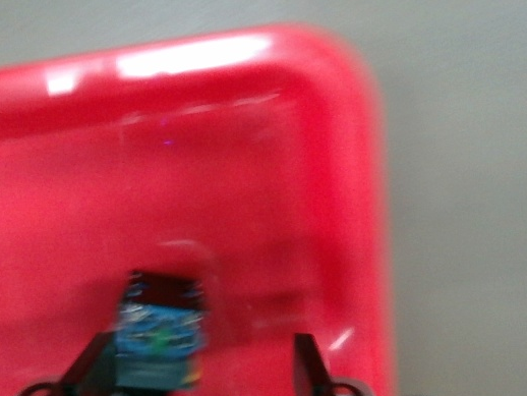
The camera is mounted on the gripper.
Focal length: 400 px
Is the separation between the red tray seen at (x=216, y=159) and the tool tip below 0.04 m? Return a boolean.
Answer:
false
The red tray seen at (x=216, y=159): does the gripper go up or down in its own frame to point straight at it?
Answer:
up
